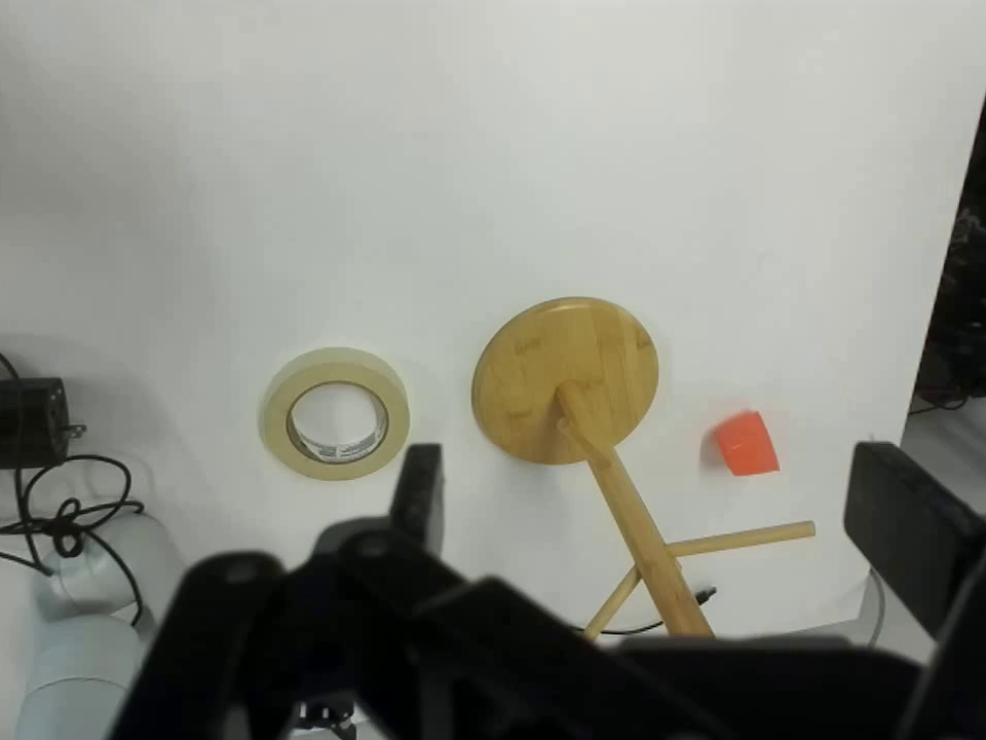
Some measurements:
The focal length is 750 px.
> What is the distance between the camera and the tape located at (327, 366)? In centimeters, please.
59.5 cm
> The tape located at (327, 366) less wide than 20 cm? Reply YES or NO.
YES
